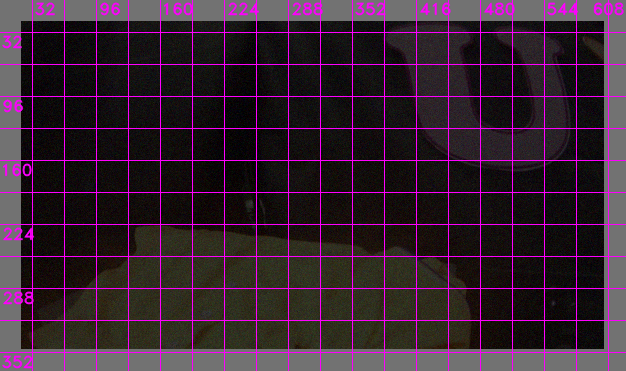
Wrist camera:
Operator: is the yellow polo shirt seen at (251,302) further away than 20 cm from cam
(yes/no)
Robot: No
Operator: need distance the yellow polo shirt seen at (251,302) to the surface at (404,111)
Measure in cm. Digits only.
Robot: 41.8
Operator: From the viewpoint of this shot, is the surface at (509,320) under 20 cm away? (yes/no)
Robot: No
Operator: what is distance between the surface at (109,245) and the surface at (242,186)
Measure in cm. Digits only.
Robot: 28.1
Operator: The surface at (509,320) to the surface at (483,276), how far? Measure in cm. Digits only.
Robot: 14.4
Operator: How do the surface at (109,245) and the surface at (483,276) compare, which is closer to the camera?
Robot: surface at (109,245)
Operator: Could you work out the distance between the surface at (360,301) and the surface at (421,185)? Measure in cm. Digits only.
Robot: 35.7
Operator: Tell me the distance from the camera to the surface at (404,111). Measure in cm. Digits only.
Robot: 44.5
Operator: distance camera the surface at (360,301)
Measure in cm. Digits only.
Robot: 16.0
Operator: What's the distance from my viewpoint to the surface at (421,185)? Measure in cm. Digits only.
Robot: 46.6
